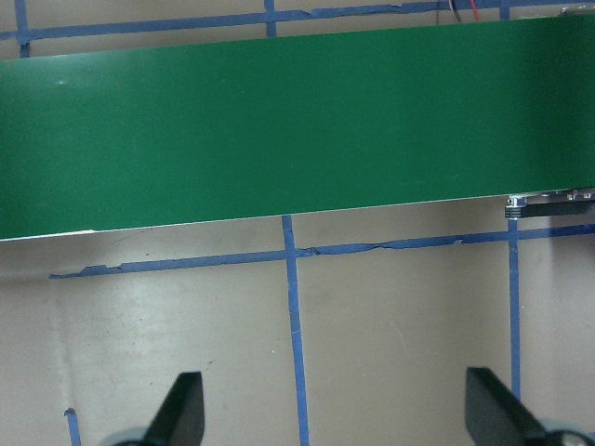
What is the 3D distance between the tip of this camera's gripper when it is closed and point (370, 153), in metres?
0.249

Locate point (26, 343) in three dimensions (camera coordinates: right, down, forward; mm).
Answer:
(-288, 127, 455)

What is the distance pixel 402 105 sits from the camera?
1.223ft

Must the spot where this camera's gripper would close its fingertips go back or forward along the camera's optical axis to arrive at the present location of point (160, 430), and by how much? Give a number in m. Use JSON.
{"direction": "back", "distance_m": 0.049}

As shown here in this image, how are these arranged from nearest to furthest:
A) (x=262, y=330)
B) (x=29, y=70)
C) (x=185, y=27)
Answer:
(x=29, y=70) → (x=185, y=27) → (x=262, y=330)

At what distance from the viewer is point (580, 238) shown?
467 mm

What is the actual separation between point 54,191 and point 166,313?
16.7 centimetres

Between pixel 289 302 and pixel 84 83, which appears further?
pixel 289 302

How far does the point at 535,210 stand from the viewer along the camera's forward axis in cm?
41.1

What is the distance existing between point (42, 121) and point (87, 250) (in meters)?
0.142

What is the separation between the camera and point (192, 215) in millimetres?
371

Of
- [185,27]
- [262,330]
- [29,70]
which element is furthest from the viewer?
[262,330]

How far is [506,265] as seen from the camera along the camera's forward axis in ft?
1.533

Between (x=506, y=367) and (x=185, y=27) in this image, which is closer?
(x=185, y=27)

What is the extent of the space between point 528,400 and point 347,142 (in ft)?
1.197

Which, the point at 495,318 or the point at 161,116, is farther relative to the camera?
the point at 495,318

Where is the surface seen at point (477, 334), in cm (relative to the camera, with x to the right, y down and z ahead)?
(19.5, 12.2, 47.5)

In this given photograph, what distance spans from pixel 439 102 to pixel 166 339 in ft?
1.176

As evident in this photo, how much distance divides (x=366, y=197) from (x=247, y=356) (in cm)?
22.2

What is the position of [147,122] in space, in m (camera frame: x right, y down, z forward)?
(-0.128, -0.085, 0.365)

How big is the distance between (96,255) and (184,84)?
0.206 meters

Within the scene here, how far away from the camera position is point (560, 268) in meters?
0.470

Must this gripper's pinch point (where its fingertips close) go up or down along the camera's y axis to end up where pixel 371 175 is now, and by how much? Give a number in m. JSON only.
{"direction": "up", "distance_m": 0.099}

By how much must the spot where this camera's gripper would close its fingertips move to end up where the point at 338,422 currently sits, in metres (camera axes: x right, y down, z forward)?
(0.032, 0.164, 0.320)

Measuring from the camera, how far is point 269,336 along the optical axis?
46.6 centimetres

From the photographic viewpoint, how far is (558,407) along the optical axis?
19.27 inches

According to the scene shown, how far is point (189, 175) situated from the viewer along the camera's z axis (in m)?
0.369
